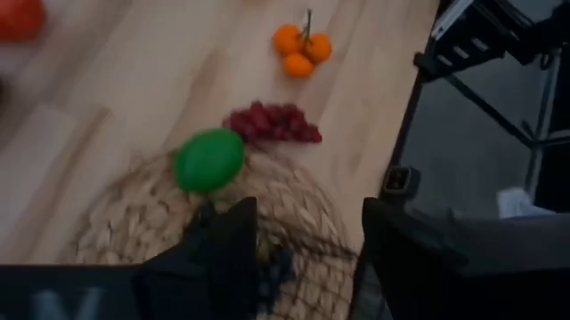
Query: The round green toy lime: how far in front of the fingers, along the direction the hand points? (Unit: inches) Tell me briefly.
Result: 7.7 inches ahead.
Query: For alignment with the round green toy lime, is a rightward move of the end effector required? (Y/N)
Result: N
